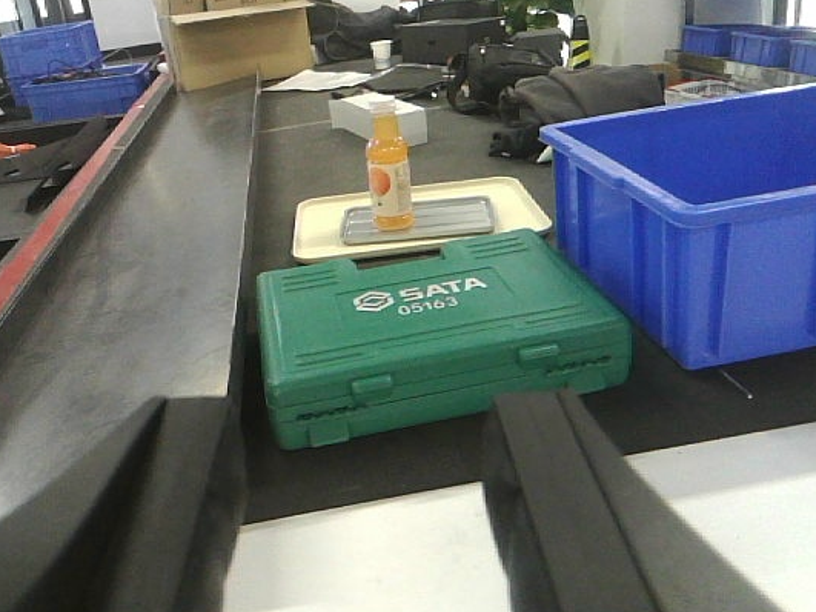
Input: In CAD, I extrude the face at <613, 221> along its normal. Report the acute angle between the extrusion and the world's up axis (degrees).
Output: 81°
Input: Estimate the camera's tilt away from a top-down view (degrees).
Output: 63°
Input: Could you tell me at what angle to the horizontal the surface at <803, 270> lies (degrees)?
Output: 88°
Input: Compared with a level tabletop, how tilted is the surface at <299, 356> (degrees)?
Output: 4°
